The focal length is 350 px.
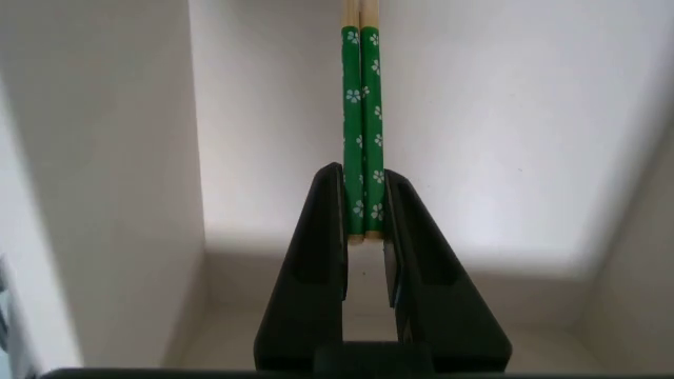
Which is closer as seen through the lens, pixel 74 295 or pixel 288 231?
pixel 74 295

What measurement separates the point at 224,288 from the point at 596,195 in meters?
0.297

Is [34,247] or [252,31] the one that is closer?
[34,247]

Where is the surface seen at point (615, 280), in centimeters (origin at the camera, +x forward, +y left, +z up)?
(25.6, -21.3, -7.1)

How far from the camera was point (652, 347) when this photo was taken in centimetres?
22.4

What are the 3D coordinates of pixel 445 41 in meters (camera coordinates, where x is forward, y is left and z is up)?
(0.217, -0.071, 0.093)

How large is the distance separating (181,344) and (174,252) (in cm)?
7.0

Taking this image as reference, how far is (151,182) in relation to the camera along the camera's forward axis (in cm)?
19.7

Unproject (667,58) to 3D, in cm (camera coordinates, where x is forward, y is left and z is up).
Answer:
(21.3, -20.9, 8.0)

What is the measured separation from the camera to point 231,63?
0.747ft

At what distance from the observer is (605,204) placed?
24.9 cm

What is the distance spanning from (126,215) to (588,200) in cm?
30.3

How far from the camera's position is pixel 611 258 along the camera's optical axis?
260 mm

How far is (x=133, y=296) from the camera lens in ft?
0.605

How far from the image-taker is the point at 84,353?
0.151m

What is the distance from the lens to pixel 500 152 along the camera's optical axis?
24.0 centimetres

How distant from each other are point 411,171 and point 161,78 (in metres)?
0.170

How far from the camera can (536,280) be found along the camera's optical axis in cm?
27.9

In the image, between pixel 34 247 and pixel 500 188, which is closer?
pixel 34 247

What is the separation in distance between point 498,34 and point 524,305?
0.218m

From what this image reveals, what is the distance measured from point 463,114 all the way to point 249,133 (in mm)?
150
